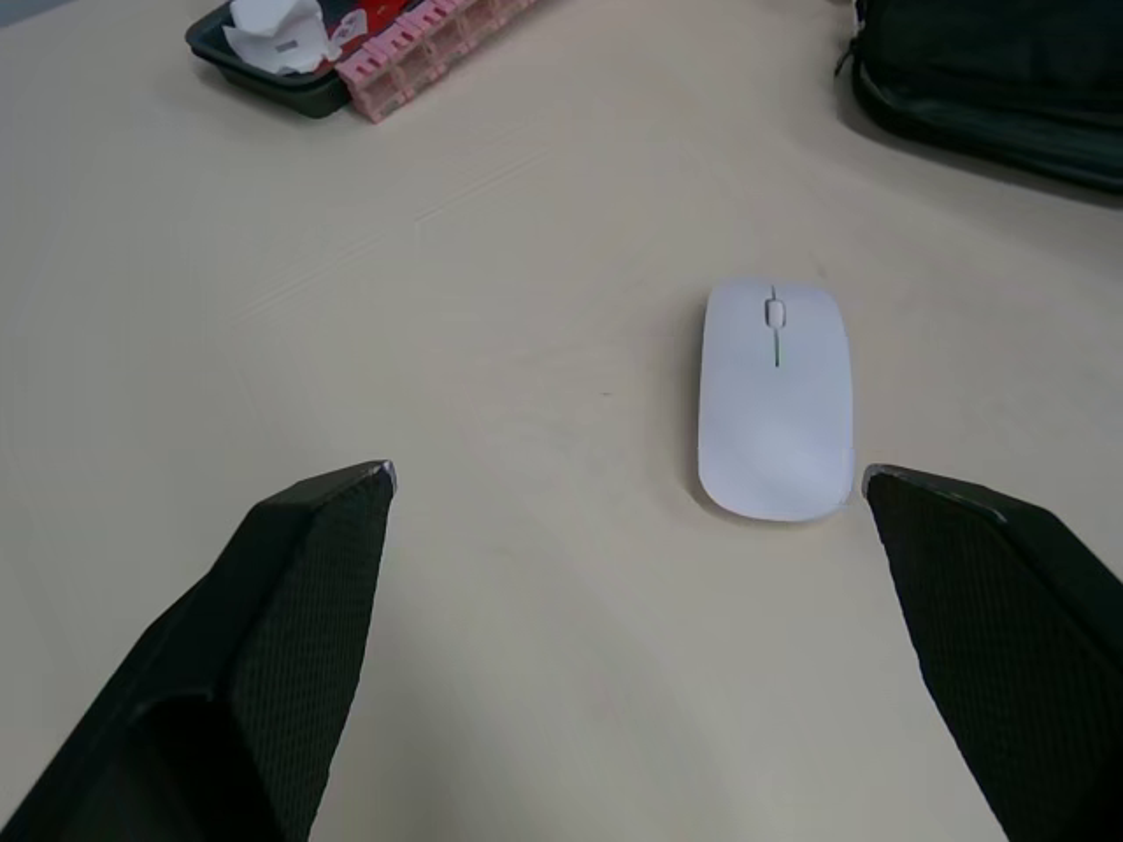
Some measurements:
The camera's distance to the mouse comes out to 0.26 meters.
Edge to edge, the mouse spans 0.06 meters.
